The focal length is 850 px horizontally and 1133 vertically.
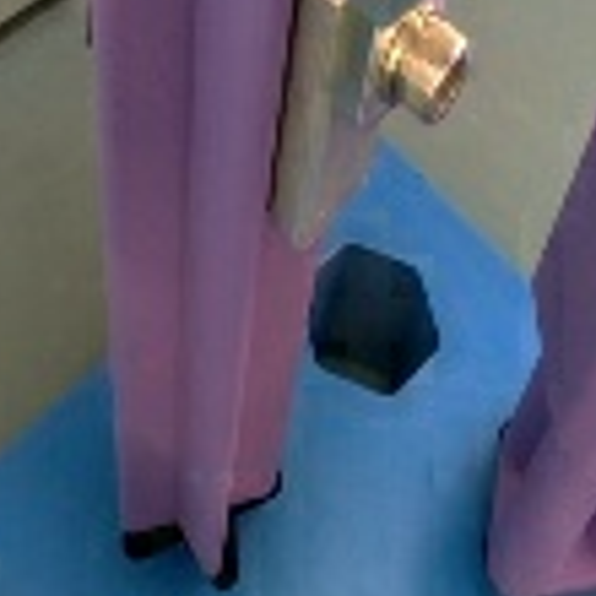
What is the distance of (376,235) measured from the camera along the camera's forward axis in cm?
28.5

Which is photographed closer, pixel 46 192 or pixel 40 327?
pixel 40 327

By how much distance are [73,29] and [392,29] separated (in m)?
0.313

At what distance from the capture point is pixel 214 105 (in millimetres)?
124

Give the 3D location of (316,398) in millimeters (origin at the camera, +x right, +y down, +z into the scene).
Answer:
(5, 22, 255)

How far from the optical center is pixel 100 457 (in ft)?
0.784

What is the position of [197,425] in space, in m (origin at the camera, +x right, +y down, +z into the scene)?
(-0.022, 0.020, 0.182)

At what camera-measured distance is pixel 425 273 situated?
0.280 metres

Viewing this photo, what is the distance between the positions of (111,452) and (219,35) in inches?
5.69

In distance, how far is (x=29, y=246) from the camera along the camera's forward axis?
1.083 ft

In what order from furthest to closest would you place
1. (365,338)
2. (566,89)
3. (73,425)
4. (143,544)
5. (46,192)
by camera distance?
(566,89) > (46,192) > (365,338) > (73,425) > (143,544)

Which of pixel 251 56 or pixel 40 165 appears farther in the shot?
pixel 40 165

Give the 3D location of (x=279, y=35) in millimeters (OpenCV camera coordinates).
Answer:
(-3, -25, 110)

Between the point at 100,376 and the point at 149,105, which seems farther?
the point at 100,376

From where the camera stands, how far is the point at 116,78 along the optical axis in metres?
0.123

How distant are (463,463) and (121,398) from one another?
11.4cm

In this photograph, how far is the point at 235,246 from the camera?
0.455ft

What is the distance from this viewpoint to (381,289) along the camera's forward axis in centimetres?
29.2

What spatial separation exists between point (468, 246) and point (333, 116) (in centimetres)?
17.6

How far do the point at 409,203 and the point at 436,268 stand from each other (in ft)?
0.069

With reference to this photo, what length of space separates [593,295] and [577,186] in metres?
0.020

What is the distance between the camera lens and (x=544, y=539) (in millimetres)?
213

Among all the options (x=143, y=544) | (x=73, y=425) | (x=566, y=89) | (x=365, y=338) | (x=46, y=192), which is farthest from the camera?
(x=566, y=89)
